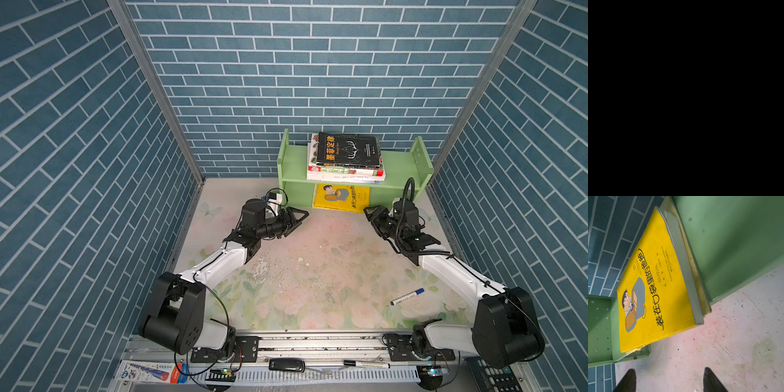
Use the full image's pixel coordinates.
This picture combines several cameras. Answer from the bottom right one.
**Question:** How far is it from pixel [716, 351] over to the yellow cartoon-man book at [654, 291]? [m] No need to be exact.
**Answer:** approx. 0.17 m

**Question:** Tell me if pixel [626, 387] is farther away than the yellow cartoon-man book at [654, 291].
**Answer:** no

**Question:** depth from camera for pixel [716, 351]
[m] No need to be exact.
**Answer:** approx. 0.27 m

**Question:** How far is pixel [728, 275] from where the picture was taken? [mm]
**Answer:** approx. 127 mm

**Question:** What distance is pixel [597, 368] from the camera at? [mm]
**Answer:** approx. 644 mm

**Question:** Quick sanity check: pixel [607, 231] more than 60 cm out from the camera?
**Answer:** no

